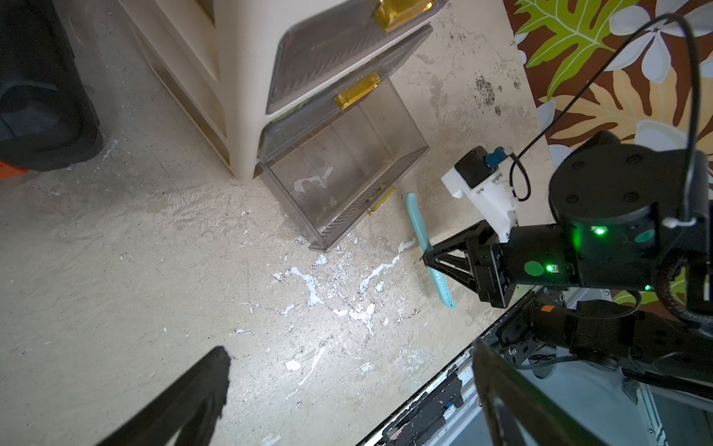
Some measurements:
How far sideways must you move the gripper to be aligned with the light blue fruit knife at 417,222?
Answer: Estimate: 8.9 cm to the right.
Suppose you drive the end effector forward by 50 cm. Would you still come up short of the light blue fruit knife at 417,222?
Answer: no
